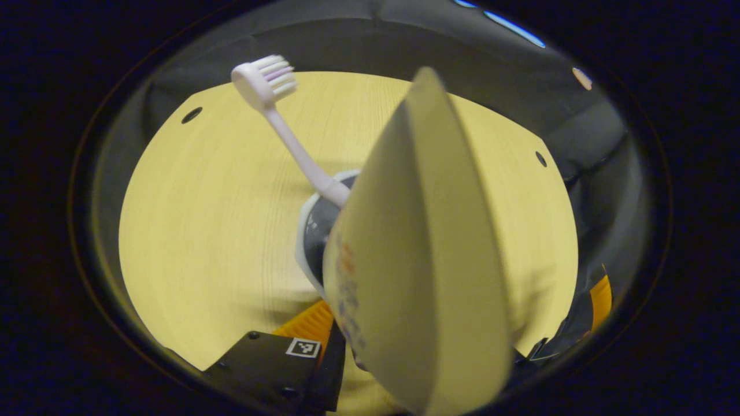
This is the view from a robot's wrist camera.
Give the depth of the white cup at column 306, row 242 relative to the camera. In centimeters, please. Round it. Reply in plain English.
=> The white cup at column 306, row 242 lies at roughly 11 centimeters from the camera.
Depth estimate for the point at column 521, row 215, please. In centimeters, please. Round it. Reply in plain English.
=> Along the camera's viewing axis, the point at column 521, row 215 is 29 centimeters out.
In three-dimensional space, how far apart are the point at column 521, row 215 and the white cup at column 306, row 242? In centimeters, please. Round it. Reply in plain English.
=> Measured point to point, the point at column 521, row 215 and the white cup at column 306, row 242 are 39 centimeters apart.
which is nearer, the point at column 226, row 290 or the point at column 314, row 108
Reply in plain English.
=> When the point at column 226, row 290 and the point at column 314, row 108 are compared by distance to the camera, the closer is the point at column 226, row 290.
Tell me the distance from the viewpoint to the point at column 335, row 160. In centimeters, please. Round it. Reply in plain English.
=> The image puts the point at column 335, row 160 at a depth of 26 centimeters.
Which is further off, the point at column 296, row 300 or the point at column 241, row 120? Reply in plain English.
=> Looking at the point at column 296, row 300 and the point at column 241, row 120, the one further back is the point at column 241, row 120.
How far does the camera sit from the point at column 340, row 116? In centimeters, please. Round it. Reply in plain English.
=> From the viewpoint of this photo, the point at column 340, row 116 is 29 centimeters away.
